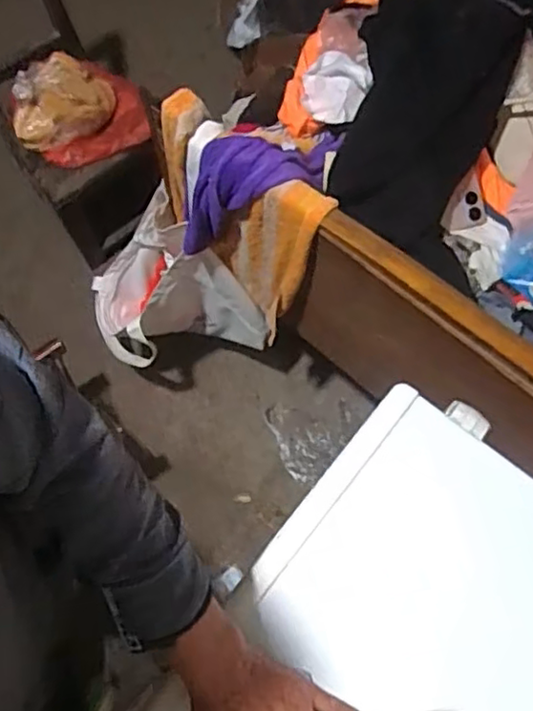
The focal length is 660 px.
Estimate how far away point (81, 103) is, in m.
1.290
